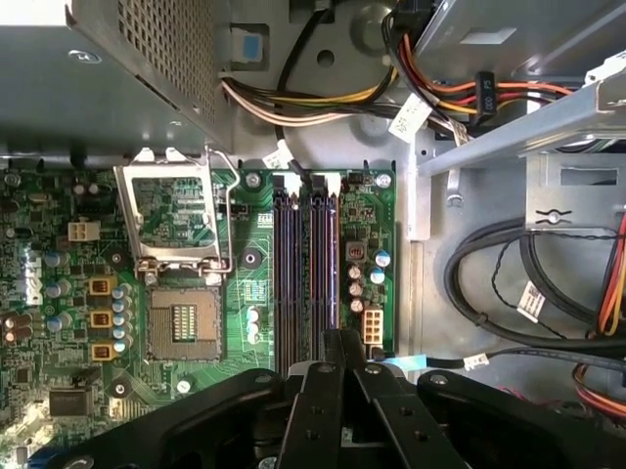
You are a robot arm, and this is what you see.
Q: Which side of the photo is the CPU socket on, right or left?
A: Left.
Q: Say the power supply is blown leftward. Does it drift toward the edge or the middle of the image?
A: The edge.
